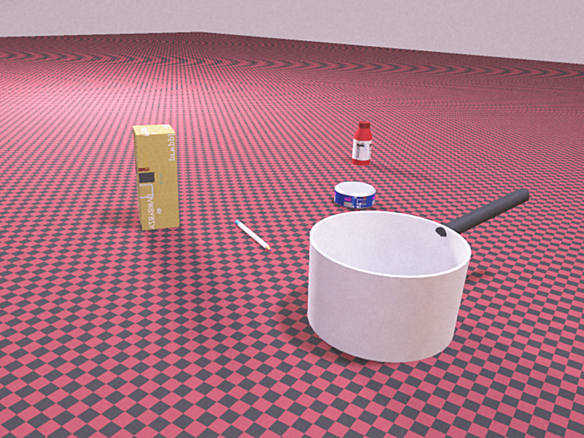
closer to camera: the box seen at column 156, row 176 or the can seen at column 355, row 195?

The box

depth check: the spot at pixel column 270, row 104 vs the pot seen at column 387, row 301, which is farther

The spot at pixel column 270, row 104

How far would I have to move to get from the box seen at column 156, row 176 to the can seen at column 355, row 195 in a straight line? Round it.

40 centimetres

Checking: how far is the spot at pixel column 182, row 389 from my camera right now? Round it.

57 centimetres

